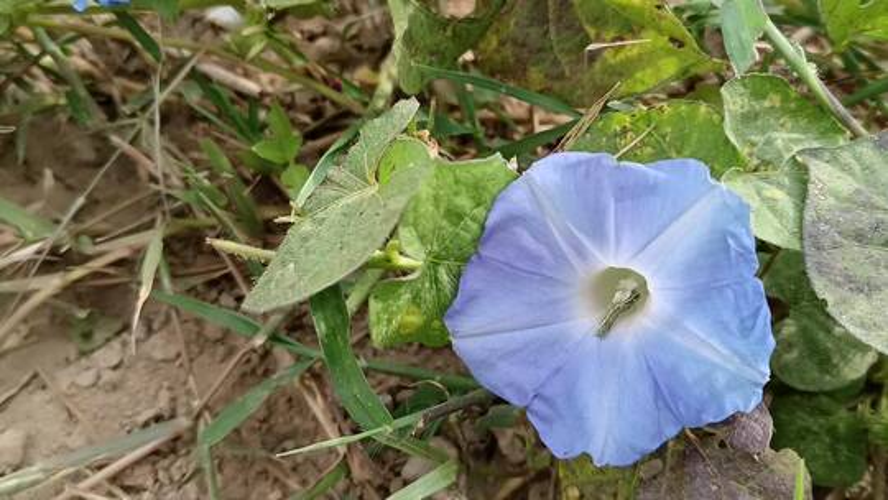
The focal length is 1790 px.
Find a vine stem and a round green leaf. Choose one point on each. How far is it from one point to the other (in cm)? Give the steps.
Vine stem: at (206, 50), depth: about 48.5 cm
Round green leaf: at (439, 250), depth: about 38.6 cm
Difference across the image: about 8.3 cm
Depth difference = 48.5 - 38.6 = 9.9 cm
Total distance = sqrt(difference across the image^2 + depth difference^2) = sqrt(8.3^2 + 9.9^2) = 12.9 cm
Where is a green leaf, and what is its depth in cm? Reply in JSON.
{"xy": [303, 349], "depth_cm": 44.3}
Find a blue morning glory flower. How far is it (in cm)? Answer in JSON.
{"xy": [614, 305], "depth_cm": 37.6}
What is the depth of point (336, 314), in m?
0.402
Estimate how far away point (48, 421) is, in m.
0.456
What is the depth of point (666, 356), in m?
0.367
